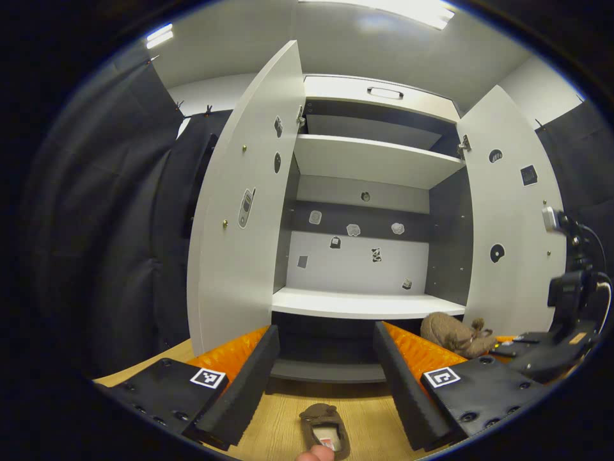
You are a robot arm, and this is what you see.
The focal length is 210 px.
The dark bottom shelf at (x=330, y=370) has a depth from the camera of 38.7 cm.
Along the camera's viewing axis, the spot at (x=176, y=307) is 88.3 cm out.
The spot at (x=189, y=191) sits 96.0 cm from the camera.
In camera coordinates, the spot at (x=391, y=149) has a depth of 45.8 cm.
